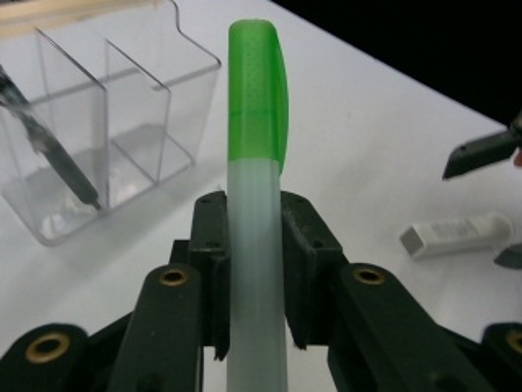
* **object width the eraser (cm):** 2.3
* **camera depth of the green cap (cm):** 10.7
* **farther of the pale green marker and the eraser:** eraser
